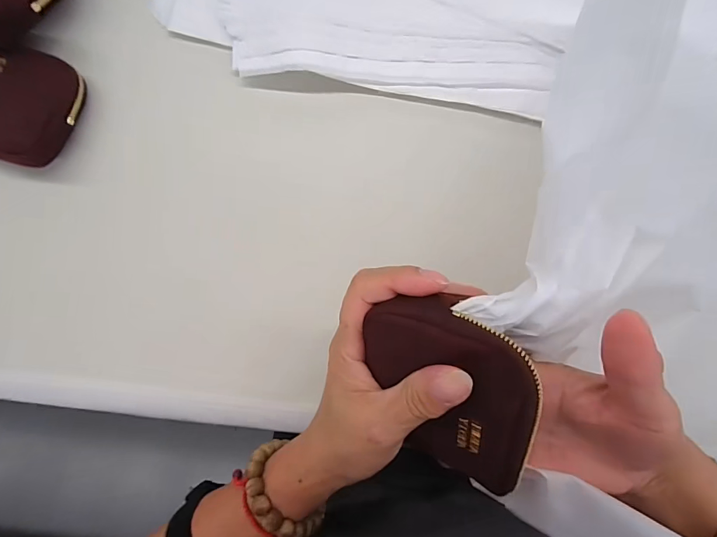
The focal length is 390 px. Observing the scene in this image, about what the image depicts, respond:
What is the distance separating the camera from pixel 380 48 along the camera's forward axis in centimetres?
28.6

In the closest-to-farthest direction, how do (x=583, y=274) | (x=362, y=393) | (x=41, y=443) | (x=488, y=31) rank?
(x=583, y=274)
(x=362, y=393)
(x=488, y=31)
(x=41, y=443)

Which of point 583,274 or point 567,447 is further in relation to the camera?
point 567,447

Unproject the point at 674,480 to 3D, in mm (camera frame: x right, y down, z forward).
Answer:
(169, 114, 209)

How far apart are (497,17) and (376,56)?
0.09 meters

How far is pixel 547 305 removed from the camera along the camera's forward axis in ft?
0.52

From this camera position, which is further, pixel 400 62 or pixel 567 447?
pixel 400 62

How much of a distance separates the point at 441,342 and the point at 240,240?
15.71 inches

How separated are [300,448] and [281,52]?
26.8cm

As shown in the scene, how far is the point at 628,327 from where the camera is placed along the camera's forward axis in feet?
0.51

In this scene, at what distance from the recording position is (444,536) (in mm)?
223

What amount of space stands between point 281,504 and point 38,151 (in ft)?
0.95

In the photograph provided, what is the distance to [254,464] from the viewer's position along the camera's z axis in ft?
0.74

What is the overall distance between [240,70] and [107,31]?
108mm

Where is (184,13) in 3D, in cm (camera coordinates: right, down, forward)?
(-13.2, -19.4, 29.7)

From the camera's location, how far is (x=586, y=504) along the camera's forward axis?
0.19 meters

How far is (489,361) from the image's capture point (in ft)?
0.53

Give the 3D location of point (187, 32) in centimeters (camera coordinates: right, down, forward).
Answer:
(-13.1, -18.0, 29.8)

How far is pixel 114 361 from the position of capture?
18.56 inches

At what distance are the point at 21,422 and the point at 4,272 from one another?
1.22 meters

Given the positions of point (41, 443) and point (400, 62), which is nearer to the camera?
point (400, 62)

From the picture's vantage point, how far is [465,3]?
0.29 metres

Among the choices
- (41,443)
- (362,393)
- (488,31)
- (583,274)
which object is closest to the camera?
(583,274)
